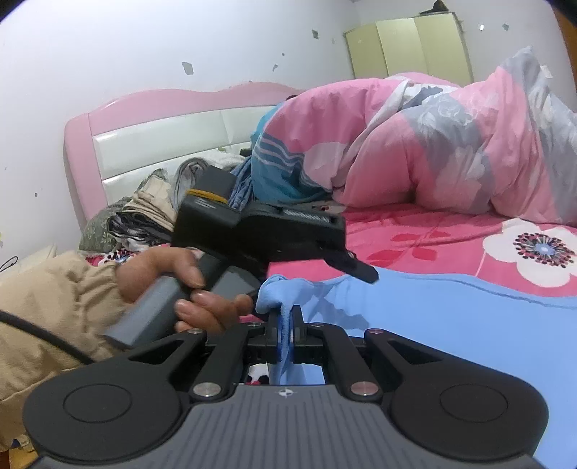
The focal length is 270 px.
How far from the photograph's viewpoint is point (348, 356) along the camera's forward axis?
0.233 feet

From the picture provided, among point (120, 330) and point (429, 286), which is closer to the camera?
point (120, 330)

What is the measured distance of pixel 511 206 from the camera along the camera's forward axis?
40.5 centimetres

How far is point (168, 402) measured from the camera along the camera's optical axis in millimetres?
47

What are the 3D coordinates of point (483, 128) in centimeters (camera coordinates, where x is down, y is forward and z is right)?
(-22.1, 36.8, 37.1)

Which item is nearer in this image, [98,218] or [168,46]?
[98,218]

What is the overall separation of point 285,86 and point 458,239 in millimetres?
1464

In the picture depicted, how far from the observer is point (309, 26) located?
155.5 centimetres

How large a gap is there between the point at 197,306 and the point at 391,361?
140 millimetres

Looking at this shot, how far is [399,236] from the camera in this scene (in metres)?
0.463

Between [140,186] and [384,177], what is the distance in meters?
0.786

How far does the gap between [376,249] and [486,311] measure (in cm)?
23.1

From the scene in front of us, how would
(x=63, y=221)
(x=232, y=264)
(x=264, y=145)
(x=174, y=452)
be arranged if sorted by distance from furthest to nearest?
(x=63, y=221) > (x=264, y=145) > (x=232, y=264) > (x=174, y=452)

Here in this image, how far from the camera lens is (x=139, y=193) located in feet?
2.098

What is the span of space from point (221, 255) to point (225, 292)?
1.29 inches

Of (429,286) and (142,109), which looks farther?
(142,109)

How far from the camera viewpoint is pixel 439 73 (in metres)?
1.484

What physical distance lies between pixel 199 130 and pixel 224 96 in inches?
10.17

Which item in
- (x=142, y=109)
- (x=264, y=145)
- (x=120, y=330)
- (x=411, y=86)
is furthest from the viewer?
(x=142, y=109)

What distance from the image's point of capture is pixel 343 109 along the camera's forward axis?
0.494 metres

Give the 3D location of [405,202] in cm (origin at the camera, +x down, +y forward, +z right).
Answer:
(-10.5, 59.1, 28.5)

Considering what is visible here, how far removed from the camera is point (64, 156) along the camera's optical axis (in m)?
0.758

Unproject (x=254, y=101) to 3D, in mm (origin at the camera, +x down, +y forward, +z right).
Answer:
(-797, 1317, -172)
